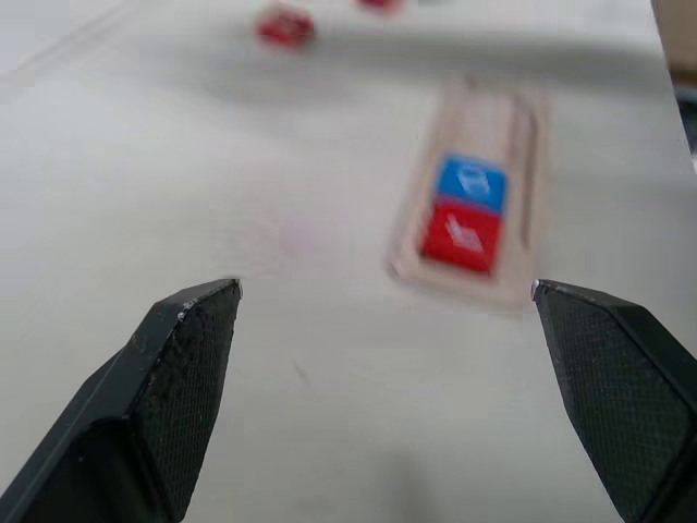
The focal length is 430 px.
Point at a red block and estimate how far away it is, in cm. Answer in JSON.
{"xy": [463, 234], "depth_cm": 18.7}
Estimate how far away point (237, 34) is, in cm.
30.0
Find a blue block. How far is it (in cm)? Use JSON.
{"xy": [475, 182], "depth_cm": 20.9}
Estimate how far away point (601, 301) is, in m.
0.079
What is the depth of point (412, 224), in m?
0.199
